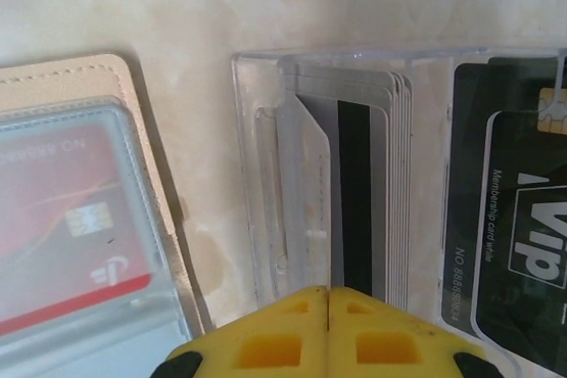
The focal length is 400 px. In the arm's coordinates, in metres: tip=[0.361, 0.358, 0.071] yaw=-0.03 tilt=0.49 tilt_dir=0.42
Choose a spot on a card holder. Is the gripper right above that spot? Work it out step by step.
Card holder: at (256, 174)
Spot straight below the gripper: (255, 217)
Error right in the image ~ 0.002 m
Error up in the image ~ 0.016 m
Image right, in the arm's axes = (cos(yaw), sin(yaw)) = (cos(-0.03), sin(-0.03)) = (1.000, -0.030)
Image up, in the arm's axes = (-sin(yaw), cos(yaw)) = (0.030, 1.000)
Move = error right * image right + error up * image up = 0.002 * (1.000, -0.030) + 0.016 * (0.030, 1.000) = (0.002, 0.016) m
Goal = tip + move = (0.361, 0.358) + (0.002, 0.016) = (0.363, 0.374) m
Distance to move = sqrt(0.002**2 + 0.016**2) = 0.016 m
Lined up (within 0.02 m)? 0.016 < 0.02, so yes
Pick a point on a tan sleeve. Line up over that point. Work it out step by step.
Tan sleeve: at (71, 76)
Spot straight below the gripper: (255, 217)
Error right in the image ~ -0.051 m
Error up in the image ~ 0.052 m
Image right, in the arm's axes = (cos(yaw), sin(yaw)) = (cos(-0.03), sin(-0.03)) = (1.000, -0.030)
Image up, in the arm's axes = (-sin(yaw), cos(yaw)) = (0.030, 1.000)
Move = error right * image right + error up * image up = -0.051 * (1.000, -0.030) + 0.052 * (0.030, 1.000) = (-0.049, 0.054) m
Goal = tip + move = (0.361, 0.358) + (-0.049, 0.054) = (0.312, 0.412) m
Distance to move = sqrt((-0.049)**2 + 0.054**2) = 0.073 m
Lined up before the move (within 0.02 m)? 0.073 >= 0.02, so no
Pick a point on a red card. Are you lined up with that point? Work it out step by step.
Red card: at (61, 215)
Spot straight below the gripper: (255, 217)
Error right in the image ~ -0.057 m
Error up in the image ~ 0.013 m
Image right, in the arm's axes = (cos(yaw), sin(yaw)) = (cos(-0.03), sin(-0.03)) = (1.000, -0.030)
Image up, in the arm's axes = (-sin(yaw), cos(yaw)) = (0.030, 1.000)
Move = error right * image right + error up * image up = -0.057 * (1.000, -0.030) + 0.013 * (0.030, 1.000) = (-0.057, 0.015) m
Goal = tip + move = (0.361, 0.358) + (-0.057, 0.015) = (0.304, 0.373) m
Distance to move = sqrt((-0.057)**2 + 0.015**2) = 0.059 m
Lined up (within 0.02 m)? 0.059 >= 0.02, so no
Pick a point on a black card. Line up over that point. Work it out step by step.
Black card: at (551, 215)
Spot straight below the gripper: (255, 217)
Error right in the image ~ 0.057 m
Error up in the image ~ 0.018 m
Image right, in the arm's axes = (cos(yaw), sin(yaw)) = (cos(-0.03), sin(-0.03)) = (1.000, -0.030)
Image up, in the arm's axes = (-sin(yaw), cos(yaw)) = (0.030, 1.000)
Move = error right * image right + error up * image up = 0.057 * (1.000, -0.030) + 0.018 * (0.030, 1.000) = (0.058, 0.016) m
Goal = tip + move = (0.361, 0.358) + (0.058, 0.016) = (0.419, 0.374) m
Distance to move = sqrt(0.058**2 + 0.016**2) = 0.060 m
Lined up before the move (within 0.02 m)? 0.060 >= 0.02, so no
